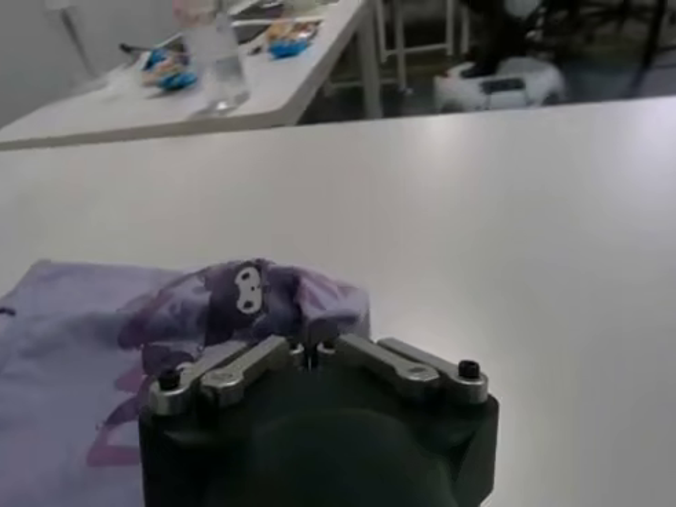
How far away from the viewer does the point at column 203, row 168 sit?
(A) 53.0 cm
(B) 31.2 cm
(A) 53.0 cm
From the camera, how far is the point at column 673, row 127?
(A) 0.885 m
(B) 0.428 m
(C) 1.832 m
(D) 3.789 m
(B) 0.428 m
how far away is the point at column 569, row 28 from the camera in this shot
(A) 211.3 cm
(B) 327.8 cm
(B) 327.8 cm
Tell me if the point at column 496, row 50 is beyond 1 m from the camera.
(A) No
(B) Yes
(B) Yes
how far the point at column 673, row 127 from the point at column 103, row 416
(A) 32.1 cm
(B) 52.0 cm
(B) 52.0 cm
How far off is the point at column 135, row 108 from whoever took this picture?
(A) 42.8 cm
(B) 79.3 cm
(B) 79.3 cm
